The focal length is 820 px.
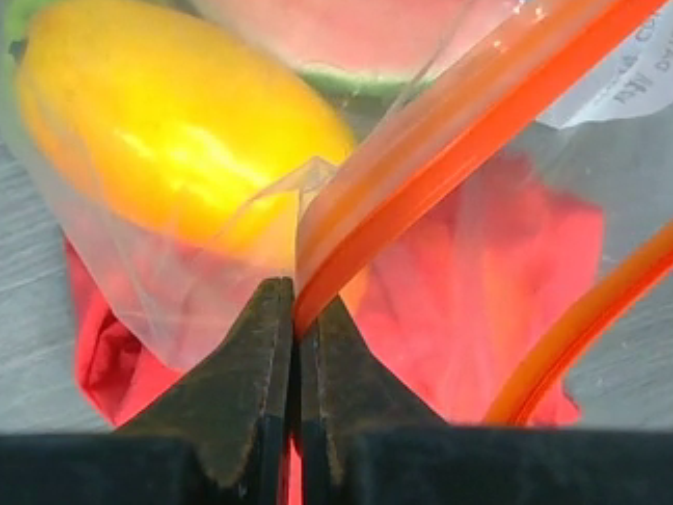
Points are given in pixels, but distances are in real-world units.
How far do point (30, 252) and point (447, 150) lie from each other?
0.890ft

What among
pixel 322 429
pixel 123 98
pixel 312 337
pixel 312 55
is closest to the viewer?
pixel 322 429

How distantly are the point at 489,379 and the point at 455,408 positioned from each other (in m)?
0.018

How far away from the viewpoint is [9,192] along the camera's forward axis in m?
0.341

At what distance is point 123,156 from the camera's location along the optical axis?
232mm

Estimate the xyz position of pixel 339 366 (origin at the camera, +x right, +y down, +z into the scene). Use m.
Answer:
(0.000, 0.014, 0.103)

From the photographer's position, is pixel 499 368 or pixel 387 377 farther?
pixel 499 368

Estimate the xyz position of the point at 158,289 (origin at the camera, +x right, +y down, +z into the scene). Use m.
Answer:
(-0.064, 0.013, 0.291)

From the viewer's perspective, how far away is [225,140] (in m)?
0.234

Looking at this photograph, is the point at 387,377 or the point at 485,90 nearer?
the point at 387,377

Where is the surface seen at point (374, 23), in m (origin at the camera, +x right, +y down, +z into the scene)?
(0.012, -0.073, 0.258)

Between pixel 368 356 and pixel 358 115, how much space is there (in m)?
0.165

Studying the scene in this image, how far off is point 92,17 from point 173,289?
100mm

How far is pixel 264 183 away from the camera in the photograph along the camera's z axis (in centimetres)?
23.8

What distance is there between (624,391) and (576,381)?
0.031 metres

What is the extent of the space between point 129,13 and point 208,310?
4.25 inches

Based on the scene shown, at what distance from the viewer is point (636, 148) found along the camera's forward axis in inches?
15.48

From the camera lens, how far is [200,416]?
0.284 feet

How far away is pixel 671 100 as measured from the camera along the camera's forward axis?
1.265ft

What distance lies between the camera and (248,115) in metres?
0.238

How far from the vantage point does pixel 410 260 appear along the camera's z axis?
31.2 cm

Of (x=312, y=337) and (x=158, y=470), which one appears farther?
(x=312, y=337)

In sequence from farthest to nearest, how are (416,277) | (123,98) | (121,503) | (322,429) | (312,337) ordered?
(416,277) > (123,98) > (312,337) > (322,429) > (121,503)
